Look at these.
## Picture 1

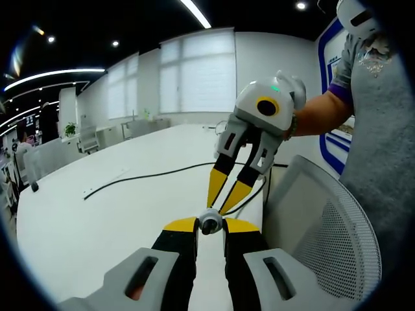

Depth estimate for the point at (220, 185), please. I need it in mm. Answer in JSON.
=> {"estimate_mm": 165}
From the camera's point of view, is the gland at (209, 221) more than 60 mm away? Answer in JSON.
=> {"estimate": true}
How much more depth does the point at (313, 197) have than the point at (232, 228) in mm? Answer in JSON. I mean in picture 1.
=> {"estimate_mm": 122}
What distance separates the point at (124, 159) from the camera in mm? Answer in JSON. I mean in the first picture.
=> {"estimate_mm": 712}
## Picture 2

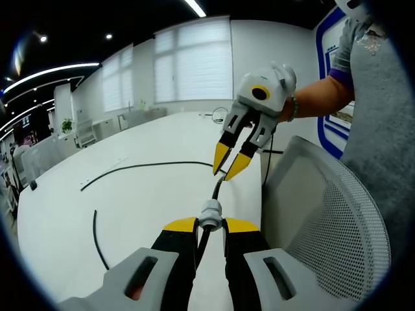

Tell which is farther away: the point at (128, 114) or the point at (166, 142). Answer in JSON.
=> {"estimate": "point at (128, 114)"}
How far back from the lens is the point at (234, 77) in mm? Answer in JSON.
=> {"estimate_mm": 2117}
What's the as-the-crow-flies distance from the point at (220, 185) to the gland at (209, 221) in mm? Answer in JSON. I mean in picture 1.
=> {"estimate_mm": 55}
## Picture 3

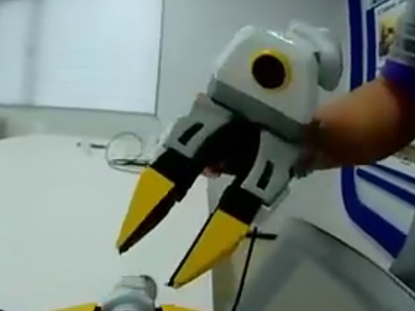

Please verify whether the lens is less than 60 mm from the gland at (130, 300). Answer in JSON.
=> {"estimate": false}
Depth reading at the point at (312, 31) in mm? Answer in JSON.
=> {"estimate_mm": 215}
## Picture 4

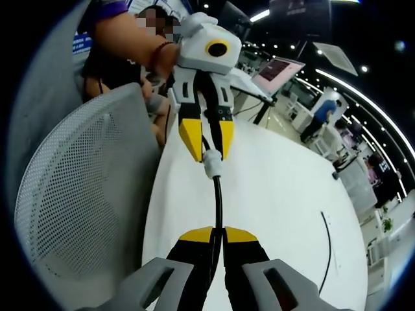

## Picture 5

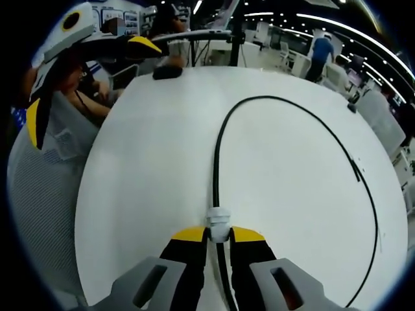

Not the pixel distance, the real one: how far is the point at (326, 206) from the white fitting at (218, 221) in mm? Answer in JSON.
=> {"estimate_mm": 174}
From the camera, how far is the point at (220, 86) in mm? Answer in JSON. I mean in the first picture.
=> {"estimate_mm": 2315}
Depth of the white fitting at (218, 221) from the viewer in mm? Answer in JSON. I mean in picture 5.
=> {"estimate_mm": 108}
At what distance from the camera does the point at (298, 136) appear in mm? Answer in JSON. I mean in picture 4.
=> {"estimate_mm": 3289}
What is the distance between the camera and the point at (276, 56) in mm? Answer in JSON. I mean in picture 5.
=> {"estimate_mm": 3252}
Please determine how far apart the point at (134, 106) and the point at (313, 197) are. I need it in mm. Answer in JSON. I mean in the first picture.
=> {"estimate_mm": 3897}
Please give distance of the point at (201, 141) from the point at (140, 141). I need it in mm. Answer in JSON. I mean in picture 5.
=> {"estimate_mm": 102}
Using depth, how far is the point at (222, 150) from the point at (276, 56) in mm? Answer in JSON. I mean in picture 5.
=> {"estimate_mm": 5119}
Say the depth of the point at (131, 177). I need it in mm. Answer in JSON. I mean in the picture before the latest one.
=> {"estimate_mm": 223}
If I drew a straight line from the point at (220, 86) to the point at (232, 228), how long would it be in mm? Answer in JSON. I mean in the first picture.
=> {"estimate_mm": 2612}
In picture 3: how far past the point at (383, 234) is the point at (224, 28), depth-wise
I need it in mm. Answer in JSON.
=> {"estimate_mm": 669}
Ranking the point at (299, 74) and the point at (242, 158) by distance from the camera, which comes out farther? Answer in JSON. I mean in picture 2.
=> {"estimate": "point at (299, 74)"}
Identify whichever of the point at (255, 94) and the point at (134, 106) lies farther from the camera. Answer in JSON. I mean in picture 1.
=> {"estimate": "point at (134, 106)"}
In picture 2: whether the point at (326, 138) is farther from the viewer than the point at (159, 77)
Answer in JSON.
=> {"estimate": false}
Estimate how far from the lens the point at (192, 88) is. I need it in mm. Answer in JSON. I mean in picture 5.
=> {"estimate_mm": 308}
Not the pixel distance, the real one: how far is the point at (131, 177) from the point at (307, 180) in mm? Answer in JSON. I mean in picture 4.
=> {"estimate_mm": 614}
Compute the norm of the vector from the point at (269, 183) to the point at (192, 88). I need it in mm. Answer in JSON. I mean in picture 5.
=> {"estimate_mm": 283}
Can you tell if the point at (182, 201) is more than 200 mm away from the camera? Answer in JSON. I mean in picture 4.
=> {"estimate": true}
